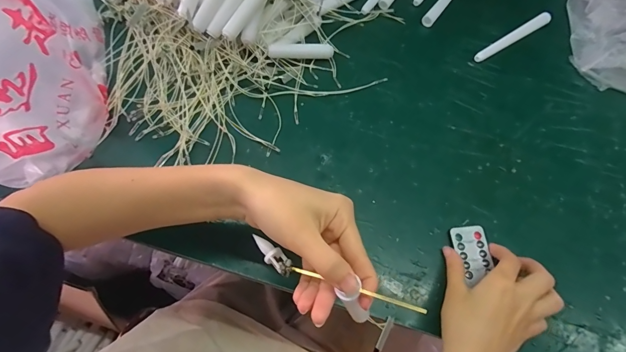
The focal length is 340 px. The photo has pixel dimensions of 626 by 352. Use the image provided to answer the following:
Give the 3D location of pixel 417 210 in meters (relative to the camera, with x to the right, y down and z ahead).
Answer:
(0.121, 0.039, 0.392)

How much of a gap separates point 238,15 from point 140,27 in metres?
0.125

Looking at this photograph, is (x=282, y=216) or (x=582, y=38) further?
(x=582, y=38)

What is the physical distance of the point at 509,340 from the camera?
295 mm

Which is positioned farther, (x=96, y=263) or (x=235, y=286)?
(x=96, y=263)

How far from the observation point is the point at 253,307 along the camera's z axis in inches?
24.66

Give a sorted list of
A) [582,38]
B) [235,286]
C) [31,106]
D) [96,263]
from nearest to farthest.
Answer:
[31,106]
[582,38]
[235,286]
[96,263]

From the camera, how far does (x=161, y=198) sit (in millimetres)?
286

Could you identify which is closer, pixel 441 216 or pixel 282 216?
pixel 282 216

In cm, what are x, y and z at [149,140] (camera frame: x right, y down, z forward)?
(-19.7, -4.4, 41.7)

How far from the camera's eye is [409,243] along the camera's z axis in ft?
1.236

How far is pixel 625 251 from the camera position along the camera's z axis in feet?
1.256

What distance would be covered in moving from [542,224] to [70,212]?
480mm

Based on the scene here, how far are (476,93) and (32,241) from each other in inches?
20.01

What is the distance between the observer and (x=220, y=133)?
42.0 cm

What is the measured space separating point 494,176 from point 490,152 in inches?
1.30

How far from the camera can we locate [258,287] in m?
0.648

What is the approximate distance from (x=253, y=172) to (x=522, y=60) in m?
0.458

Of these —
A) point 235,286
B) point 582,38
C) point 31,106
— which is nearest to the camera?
point 31,106

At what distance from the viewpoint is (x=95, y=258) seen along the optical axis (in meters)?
1.020

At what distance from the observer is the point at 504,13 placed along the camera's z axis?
519mm

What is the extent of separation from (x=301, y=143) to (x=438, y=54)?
25.2 centimetres

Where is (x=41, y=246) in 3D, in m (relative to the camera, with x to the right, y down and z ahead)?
(-0.213, 0.055, 0.277)
